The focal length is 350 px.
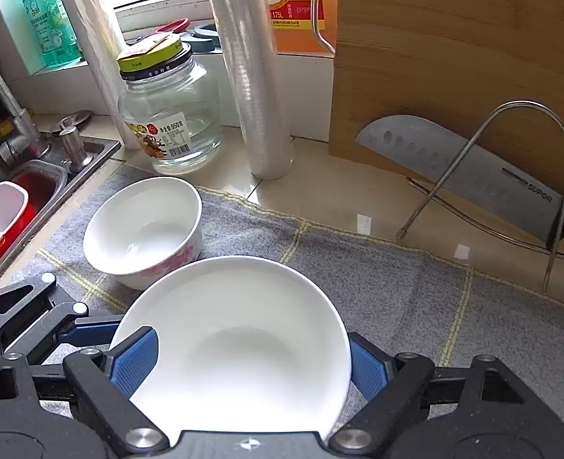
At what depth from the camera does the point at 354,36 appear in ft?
0.791

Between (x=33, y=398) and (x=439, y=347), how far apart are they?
0.812 feet

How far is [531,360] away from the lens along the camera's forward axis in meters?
0.209

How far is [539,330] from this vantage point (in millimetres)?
222

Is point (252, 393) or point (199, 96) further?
point (199, 96)

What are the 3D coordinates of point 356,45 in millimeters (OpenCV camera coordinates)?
(60, -141, 244)

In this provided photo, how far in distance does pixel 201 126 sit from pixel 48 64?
0.495 m

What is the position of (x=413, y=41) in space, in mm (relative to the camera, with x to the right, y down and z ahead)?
(98, -137, 222)

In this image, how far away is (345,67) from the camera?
10.11 inches

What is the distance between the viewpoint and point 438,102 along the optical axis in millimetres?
234

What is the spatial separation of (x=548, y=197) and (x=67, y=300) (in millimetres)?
317

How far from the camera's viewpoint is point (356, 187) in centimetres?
35.2

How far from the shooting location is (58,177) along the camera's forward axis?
0.460 m

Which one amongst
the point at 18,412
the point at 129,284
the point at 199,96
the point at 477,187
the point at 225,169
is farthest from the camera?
the point at 225,169

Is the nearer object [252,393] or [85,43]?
[252,393]

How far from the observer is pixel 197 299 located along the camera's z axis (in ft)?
0.506

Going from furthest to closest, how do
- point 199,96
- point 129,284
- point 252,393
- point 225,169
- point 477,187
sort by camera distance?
point 225,169 > point 199,96 > point 129,284 > point 477,187 > point 252,393

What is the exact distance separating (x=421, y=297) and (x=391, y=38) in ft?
0.648

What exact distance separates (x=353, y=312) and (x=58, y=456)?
23.6cm

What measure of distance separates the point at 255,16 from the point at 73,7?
23.9cm

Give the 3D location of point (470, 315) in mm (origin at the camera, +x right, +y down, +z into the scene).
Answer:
(148, 64, 243)

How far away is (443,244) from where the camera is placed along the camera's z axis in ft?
0.954

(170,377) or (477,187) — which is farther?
(477,187)
